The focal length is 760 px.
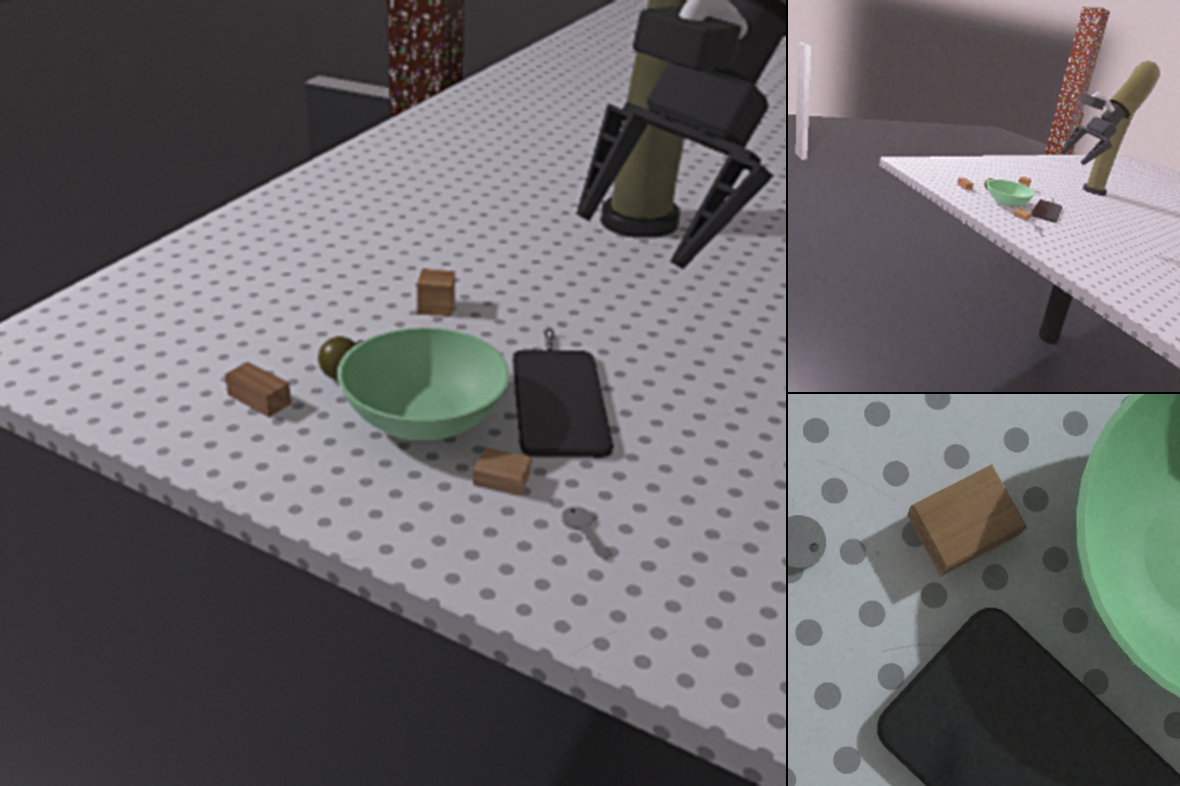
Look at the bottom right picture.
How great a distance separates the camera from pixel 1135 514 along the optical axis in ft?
1.094

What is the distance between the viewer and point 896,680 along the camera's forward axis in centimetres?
30.8

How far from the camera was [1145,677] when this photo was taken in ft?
1.076

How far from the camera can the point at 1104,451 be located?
302 millimetres

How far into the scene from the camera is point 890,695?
306 mm

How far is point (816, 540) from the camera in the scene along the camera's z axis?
30.6cm

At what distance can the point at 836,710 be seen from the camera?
0.987 ft

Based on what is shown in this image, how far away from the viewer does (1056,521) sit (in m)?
0.331
